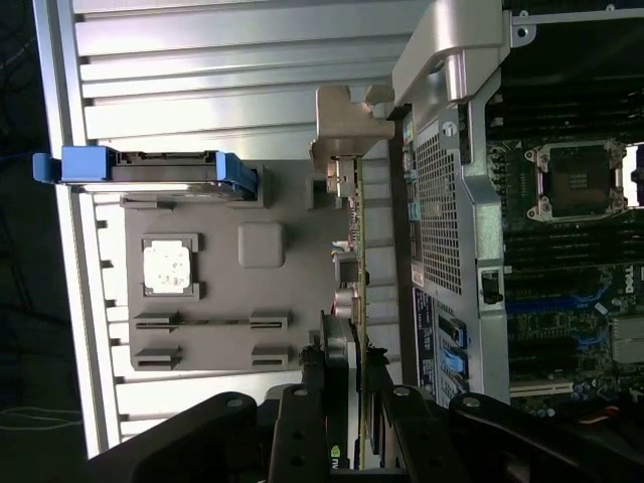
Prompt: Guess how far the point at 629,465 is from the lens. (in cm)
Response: 7.6

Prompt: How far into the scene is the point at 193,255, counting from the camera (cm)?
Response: 38.6

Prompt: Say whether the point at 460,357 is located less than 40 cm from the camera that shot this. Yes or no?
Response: Yes

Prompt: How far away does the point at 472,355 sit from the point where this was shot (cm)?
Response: 24.5

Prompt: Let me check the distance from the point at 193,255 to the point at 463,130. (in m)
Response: 0.268

